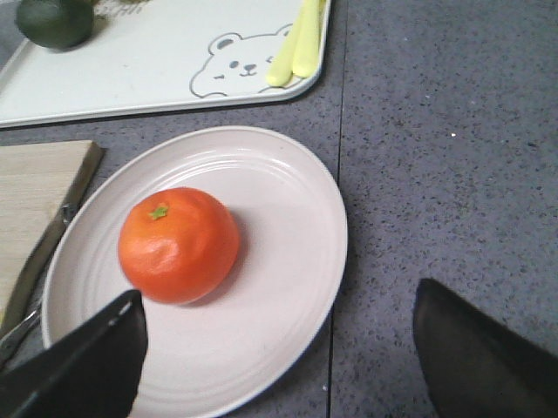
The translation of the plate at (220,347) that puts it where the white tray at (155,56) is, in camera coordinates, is 9.7 centimeters to the left, 23.7 centimeters up and 20.2 centimeters forward.
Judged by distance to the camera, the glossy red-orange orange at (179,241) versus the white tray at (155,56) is closer.
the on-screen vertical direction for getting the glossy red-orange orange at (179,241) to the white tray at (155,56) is up
